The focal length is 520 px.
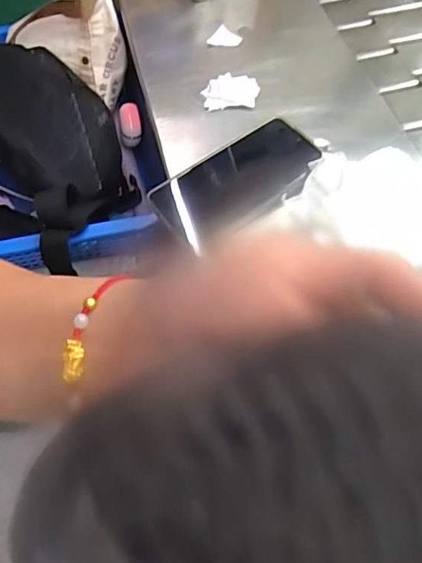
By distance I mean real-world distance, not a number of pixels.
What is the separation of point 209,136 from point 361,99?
0.179m

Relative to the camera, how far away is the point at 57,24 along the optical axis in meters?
0.618

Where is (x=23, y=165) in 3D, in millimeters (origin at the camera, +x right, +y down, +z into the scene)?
(-218, -135, 577)

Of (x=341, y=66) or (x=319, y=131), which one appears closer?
(x=319, y=131)

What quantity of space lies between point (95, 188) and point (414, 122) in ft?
1.236

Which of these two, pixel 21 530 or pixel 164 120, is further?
pixel 164 120

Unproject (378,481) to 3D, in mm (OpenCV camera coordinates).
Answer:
(48, 56, 165)

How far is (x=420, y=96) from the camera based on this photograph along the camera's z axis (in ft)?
2.040

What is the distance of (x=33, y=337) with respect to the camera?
212 mm

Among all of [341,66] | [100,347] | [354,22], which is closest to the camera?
[100,347]

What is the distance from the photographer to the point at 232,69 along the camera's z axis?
22.26 inches

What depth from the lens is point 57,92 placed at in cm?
57.4

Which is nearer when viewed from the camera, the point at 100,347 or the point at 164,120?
the point at 100,347

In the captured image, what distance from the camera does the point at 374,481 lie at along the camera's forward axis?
6.49 inches

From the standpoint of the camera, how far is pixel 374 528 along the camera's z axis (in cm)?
16.5

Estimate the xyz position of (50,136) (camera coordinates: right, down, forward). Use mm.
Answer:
(-190, -171, 583)

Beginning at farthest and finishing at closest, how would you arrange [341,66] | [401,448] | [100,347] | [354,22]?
1. [354,22]
2. [341,66]
3. [100,347]
4. [401,448]

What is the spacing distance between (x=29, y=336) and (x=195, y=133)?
0.378 metres

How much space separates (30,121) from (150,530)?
1.710 feet

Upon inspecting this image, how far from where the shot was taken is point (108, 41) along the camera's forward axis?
2.118ft

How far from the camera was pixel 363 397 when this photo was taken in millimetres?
160

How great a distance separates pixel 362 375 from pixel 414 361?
15 millimetres

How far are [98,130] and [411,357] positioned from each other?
1.772 ft
